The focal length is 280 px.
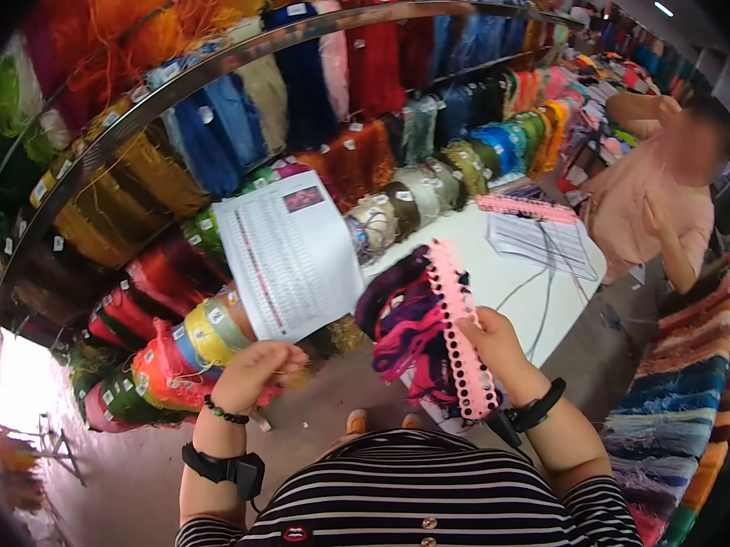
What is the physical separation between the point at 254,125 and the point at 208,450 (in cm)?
48.6

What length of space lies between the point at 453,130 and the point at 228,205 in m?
0.608

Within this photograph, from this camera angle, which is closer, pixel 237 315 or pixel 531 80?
pixel 237 315

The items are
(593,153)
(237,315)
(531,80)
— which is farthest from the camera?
(593,153)

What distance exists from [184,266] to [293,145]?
1.079ft

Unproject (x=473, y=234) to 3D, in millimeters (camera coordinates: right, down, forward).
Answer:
(229, -83, 562)

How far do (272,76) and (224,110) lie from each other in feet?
0.283

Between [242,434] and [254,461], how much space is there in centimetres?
5.0

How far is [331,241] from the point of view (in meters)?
0.464

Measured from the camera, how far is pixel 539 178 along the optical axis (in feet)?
5.779

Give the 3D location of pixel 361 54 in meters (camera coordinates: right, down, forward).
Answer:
(-0.008, -0.380, 0.378)

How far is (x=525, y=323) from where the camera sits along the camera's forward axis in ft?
1.598

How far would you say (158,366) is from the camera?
1.252 feet

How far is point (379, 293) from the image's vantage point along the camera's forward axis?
0.506 meters

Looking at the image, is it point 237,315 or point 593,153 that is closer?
point 237,315

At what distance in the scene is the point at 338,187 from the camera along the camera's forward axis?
1.979 ft

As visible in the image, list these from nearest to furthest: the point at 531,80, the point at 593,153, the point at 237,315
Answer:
the point at 237,315
the point at 531,80
the point at 593,153

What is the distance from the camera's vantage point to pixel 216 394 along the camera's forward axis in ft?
0.956

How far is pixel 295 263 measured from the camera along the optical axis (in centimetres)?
44.6

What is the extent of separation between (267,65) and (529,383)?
57.6cm

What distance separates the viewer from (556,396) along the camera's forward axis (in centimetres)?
29.1

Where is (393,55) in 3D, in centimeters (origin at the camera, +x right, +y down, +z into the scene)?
(5.2, -41.3, 41.0)
